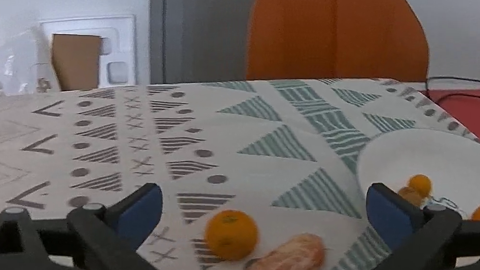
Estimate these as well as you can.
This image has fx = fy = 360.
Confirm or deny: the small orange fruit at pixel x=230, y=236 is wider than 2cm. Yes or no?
Yes
